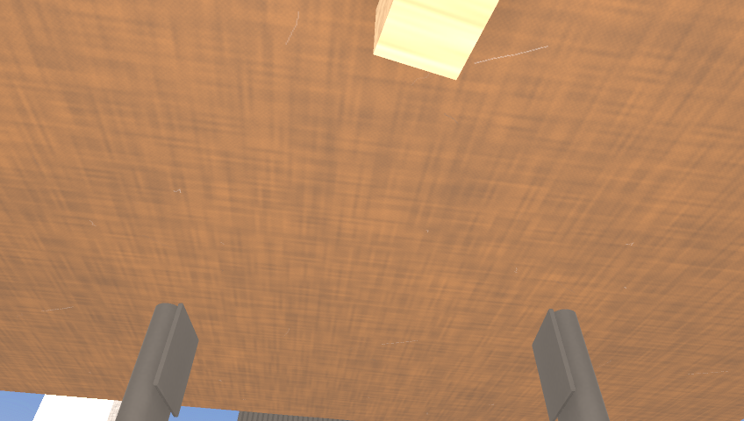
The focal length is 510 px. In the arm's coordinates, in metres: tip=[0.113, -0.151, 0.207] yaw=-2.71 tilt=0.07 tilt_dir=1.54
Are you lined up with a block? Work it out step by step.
Block: at (430, 32)
Going straight down, the gripper lands at: (380, 34)
Gap right in the picture ~ 0.018 m
Gap up in the picture ~ 0.020 m
Picture right, in the arm's axes = (cos(yaw), sin(yaw)) = (cos(-2.71), sin(-2.71)) = (-0.908, -0.418)
Picture up, in the arm's axes = (-sin(yaw), cos(yaw)) = (0.418, -0.908)
Move = gap right * picture right + gap up * picture up = 0.018 * (-0.908, -0.418) + 0.020 * (0.418, -0.908) = (-0.008, -0.026) m
Goal = tip + move = (0.113, -0.151) + (-0.008, -0.026) = (0.105, -0.177) m
Length of the move = sqrt((-0.008)**2 + (-0.026)**2) = 0.027 m
Lined up (within 0.02 m)? 0.027 >= 0.02, so no
